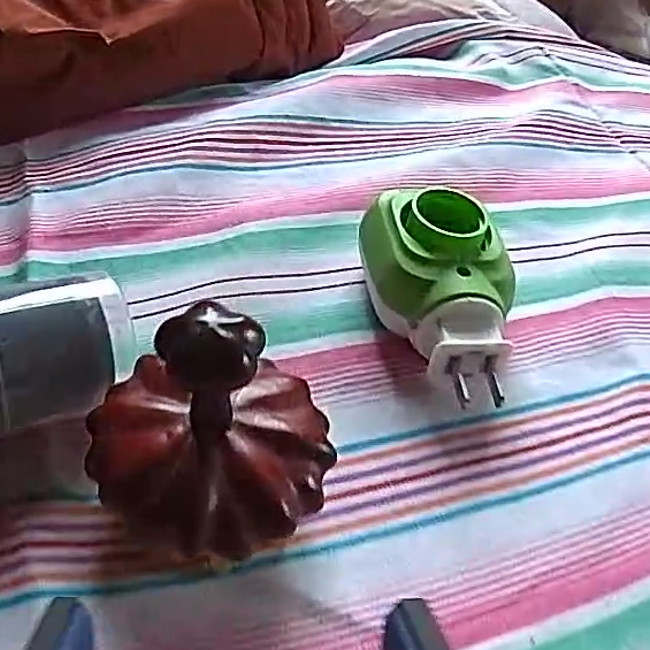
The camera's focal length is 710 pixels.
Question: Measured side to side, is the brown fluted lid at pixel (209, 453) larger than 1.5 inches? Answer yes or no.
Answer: Yes.

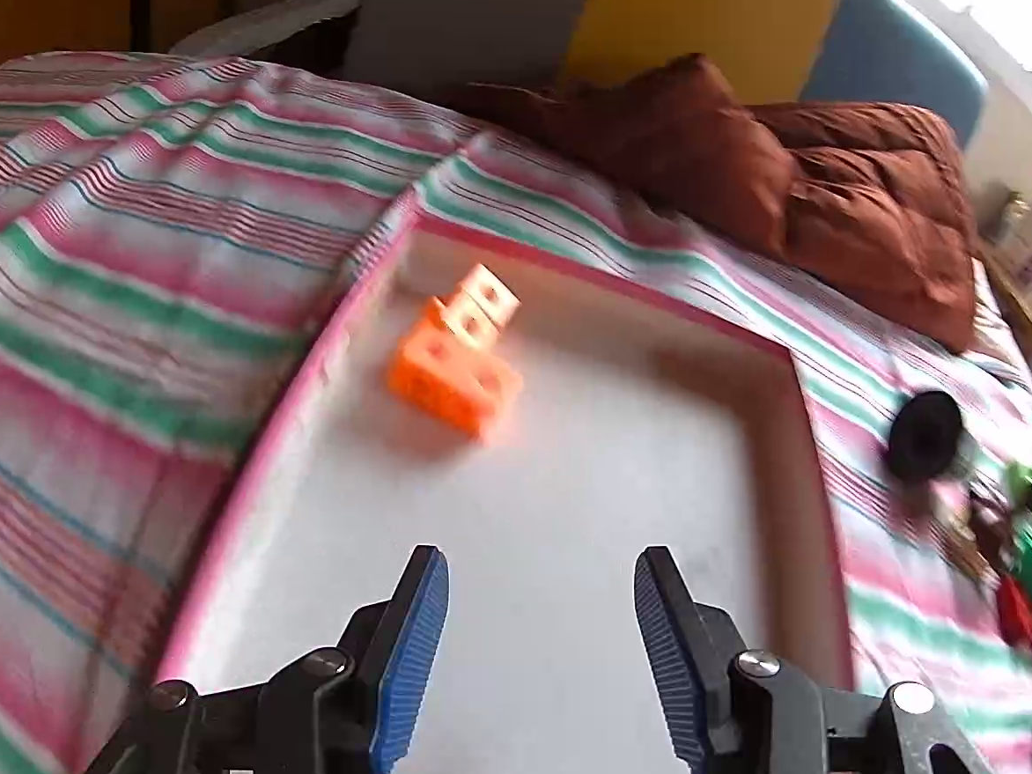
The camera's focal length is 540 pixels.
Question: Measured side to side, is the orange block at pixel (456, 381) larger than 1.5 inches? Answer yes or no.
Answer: No.

